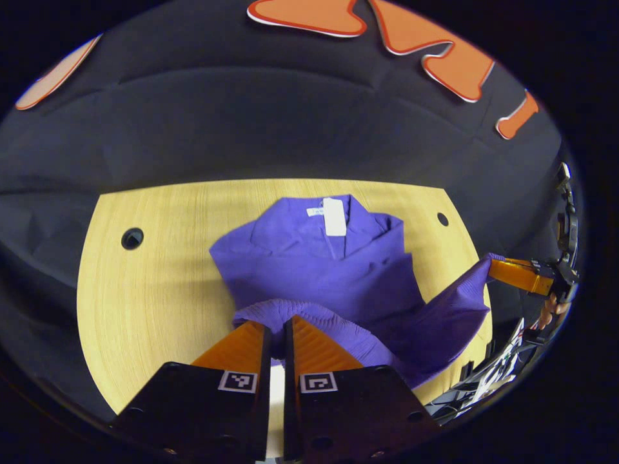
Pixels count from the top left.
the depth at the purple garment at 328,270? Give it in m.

0.396

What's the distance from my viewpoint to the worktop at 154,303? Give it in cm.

27.7

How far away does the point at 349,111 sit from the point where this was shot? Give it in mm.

290

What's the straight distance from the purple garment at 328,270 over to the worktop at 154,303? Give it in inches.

13.6

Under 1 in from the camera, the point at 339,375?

No.

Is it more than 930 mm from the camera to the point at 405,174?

No.

